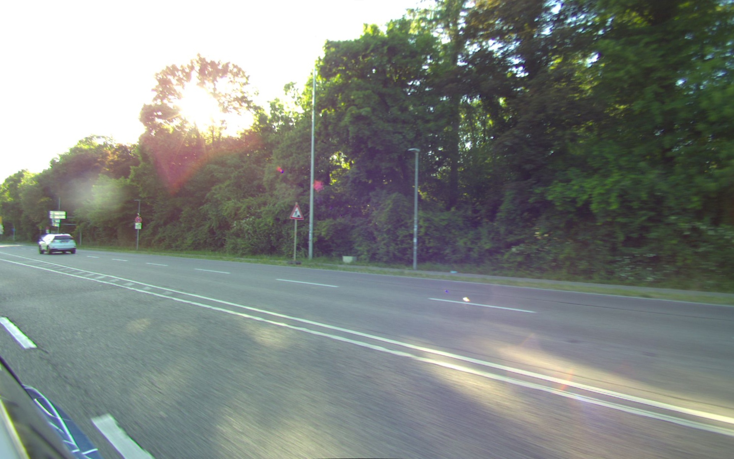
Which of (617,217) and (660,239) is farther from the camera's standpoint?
(617,217)

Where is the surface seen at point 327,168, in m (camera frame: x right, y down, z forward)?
(-2.41, -4.12, 27.14)

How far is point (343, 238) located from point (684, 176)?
1569 centimetres

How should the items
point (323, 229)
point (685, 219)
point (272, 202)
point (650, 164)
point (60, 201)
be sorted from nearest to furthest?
1. point (685, 219)
2. point (650, 164)
3. point (323, 229)
4. point (272, 202)
5. point (60, 201)

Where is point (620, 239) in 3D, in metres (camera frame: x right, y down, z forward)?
(8.67, 0.35, 12.74)

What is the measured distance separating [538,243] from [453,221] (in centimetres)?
426

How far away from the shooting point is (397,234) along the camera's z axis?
1901 cm

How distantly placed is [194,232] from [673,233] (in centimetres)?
3367

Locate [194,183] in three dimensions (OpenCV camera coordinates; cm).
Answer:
(-1598, -420, 3659)

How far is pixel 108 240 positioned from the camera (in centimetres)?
5300

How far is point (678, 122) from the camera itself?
12.9 metres

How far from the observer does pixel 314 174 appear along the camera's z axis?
1100 inches

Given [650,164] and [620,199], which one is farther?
[650,164]

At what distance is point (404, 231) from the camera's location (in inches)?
734

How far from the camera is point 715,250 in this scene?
1107cm

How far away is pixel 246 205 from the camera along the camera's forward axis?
94.9 ft

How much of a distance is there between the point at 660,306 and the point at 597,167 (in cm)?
793

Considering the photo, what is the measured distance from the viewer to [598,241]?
44.1 ft

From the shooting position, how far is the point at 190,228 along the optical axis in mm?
36053

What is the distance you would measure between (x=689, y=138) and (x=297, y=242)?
1903 centimetres

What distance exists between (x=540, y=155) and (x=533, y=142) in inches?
20.6

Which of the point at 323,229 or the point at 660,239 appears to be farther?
the point at 323,229

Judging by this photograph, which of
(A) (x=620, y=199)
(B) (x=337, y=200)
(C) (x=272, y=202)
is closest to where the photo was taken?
(A) (x=620, y=199)
